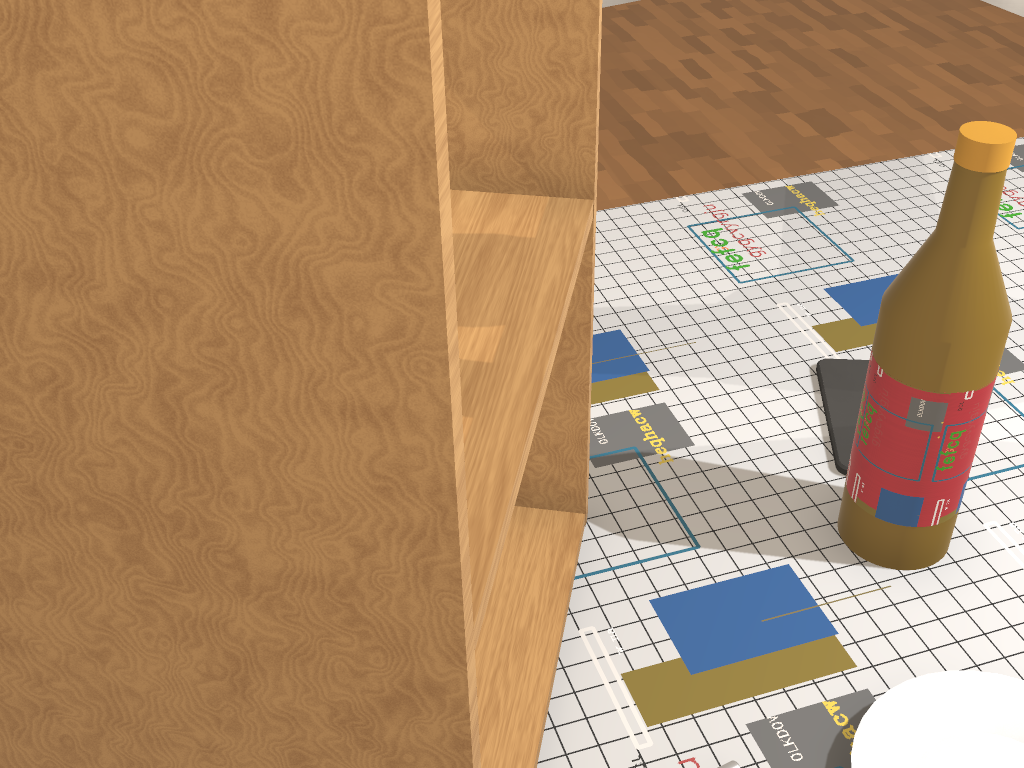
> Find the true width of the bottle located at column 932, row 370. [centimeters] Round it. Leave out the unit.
7
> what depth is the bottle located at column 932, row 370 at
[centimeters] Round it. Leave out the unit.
71
